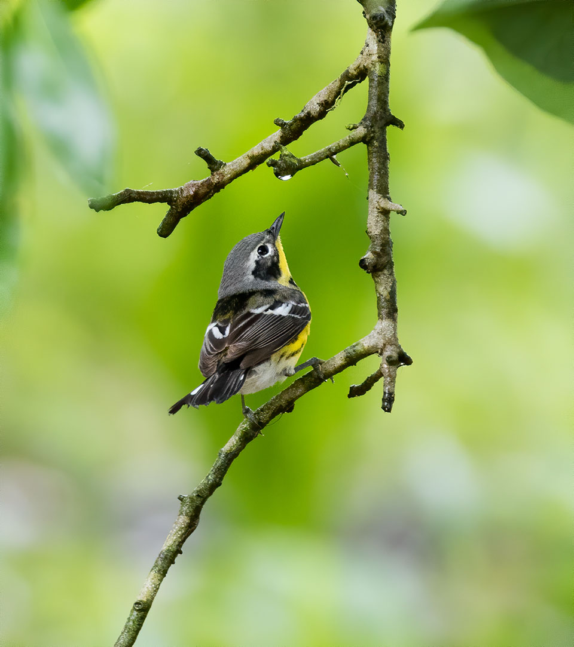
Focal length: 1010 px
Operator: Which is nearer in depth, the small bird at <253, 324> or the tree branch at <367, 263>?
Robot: The tree branch.
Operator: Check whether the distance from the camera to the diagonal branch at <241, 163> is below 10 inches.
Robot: No.
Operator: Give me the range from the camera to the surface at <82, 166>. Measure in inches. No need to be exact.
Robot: 17 inches.
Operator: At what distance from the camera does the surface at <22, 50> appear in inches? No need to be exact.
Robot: 18 inches.
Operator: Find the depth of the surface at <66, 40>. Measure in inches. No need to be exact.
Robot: 18 inches.
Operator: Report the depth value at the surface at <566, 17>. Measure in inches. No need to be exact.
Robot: 17 inches.
